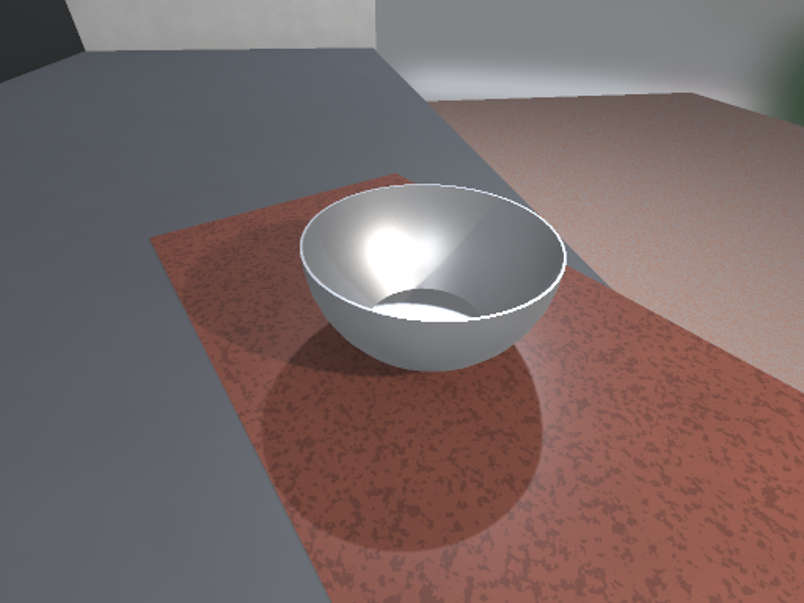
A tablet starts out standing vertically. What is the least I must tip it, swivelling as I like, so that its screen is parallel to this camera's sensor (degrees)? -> 39°
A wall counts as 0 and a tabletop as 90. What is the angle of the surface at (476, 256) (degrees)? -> 33°
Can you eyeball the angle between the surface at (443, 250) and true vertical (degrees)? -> 34°
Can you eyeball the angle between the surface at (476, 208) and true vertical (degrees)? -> 6°
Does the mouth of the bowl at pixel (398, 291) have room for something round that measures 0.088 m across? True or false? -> true
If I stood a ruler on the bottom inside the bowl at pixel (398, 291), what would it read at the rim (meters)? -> 0.073 m
